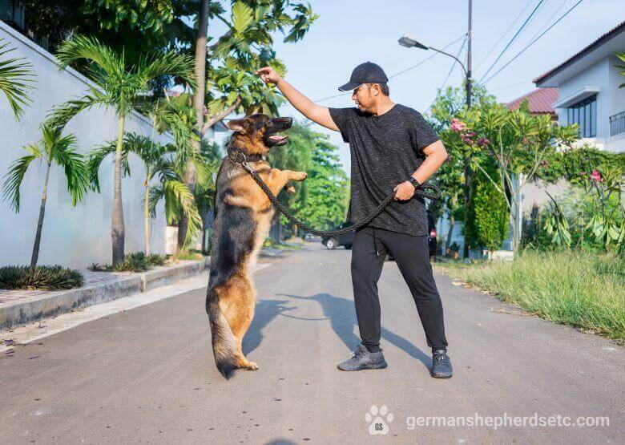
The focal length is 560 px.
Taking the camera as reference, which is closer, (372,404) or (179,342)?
(372,404)

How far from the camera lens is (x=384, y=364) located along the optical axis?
436cm

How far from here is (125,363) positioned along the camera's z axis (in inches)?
177

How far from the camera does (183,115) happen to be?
14.7 metres

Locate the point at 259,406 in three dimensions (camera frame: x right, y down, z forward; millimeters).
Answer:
(-325, 1123, 3395)

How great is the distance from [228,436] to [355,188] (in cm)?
222

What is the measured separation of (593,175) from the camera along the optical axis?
40.3 feet

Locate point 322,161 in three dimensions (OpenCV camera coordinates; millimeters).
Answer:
(1147, -6971, 63750)

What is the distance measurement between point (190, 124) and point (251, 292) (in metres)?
11.7

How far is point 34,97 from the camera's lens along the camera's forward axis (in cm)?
1005

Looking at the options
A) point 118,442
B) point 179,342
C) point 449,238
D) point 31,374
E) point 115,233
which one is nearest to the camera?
point 118,442

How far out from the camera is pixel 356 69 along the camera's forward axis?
14.3 feet

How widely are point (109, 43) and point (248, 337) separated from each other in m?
13.9

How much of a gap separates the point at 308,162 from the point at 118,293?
3062cm

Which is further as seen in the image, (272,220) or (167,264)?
(167,264)

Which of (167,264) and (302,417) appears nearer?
(302,417)

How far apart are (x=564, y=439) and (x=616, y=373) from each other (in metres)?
1.71

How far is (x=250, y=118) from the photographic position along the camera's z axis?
505 cm

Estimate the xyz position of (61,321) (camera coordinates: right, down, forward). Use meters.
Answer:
(-3.00, 1.19, 6.65)

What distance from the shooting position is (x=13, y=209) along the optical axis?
31.1ft

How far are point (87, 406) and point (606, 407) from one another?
124 inches

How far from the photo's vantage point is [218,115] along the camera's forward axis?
58.3ft

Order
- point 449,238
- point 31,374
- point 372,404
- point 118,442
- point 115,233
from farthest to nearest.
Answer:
point 449,238 > point 115,233 > point 31,374 > point 372,404 > point 118,442
